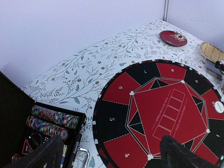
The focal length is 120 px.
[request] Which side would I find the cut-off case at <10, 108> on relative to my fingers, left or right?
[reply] left
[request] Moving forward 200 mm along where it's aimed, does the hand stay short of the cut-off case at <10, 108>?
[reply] no
